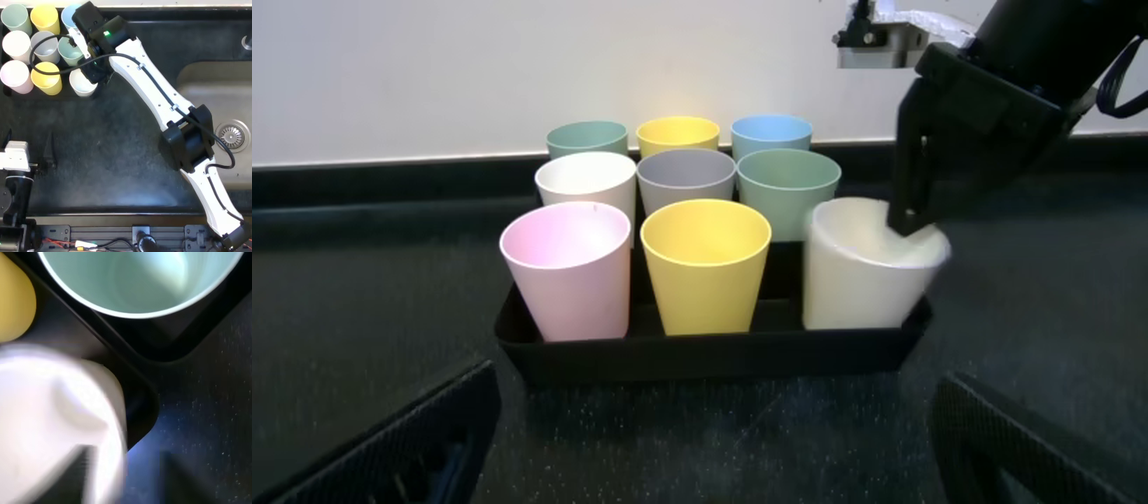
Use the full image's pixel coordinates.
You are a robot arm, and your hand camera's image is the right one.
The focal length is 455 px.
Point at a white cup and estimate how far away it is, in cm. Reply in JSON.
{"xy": [866, 273], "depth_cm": 24.2}
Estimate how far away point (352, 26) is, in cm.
43.9
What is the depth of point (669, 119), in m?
0.469
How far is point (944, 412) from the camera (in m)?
0.093
